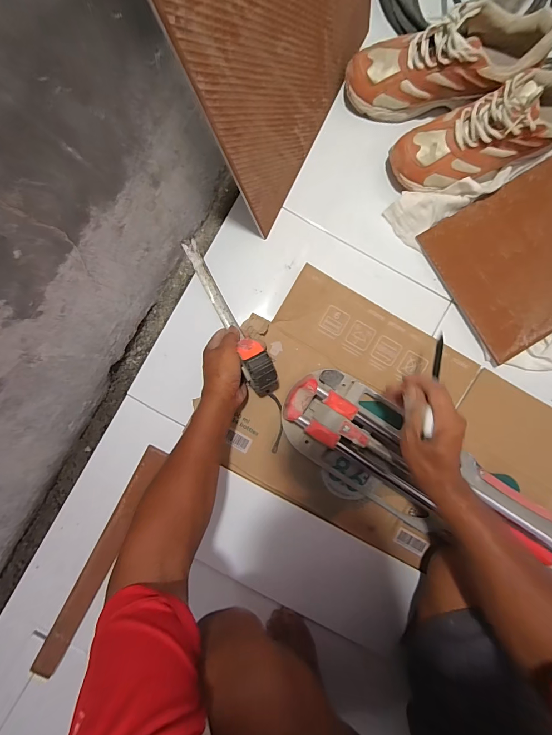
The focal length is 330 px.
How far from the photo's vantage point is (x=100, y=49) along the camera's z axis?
25.7cm

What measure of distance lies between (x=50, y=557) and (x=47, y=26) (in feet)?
2.177

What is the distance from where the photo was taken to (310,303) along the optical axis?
54.5cm

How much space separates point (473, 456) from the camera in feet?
1.770

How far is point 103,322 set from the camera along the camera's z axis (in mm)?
453

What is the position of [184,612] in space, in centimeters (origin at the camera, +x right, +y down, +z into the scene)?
(-8.0, 21.4, 28.8)

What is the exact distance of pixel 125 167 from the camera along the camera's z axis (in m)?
0.343

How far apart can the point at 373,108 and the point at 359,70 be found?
0.180 ft

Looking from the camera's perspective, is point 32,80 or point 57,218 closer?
point 32,80

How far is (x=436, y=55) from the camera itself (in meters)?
0.469

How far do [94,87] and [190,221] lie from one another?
0.268 metres

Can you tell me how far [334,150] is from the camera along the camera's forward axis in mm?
566

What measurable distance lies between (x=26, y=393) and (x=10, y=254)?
177 mm

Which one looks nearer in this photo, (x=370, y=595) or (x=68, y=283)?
(x=68, y=283)

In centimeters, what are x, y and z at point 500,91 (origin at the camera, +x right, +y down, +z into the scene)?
(30.7, -37.7, 45.2)

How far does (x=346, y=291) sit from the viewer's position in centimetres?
54.1

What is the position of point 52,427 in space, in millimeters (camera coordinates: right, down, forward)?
(-317, 85, 469)

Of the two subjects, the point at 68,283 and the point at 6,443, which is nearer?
the point at 68,283

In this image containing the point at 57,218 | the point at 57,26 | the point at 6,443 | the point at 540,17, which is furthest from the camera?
the point at 540,17

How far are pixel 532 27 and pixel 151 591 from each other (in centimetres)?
83.2

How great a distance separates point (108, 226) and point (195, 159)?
6.96 inches

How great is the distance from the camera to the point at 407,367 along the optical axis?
1.806 feet

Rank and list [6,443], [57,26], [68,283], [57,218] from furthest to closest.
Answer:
[6,443]
[68,283]
[57,218]
[57,26]
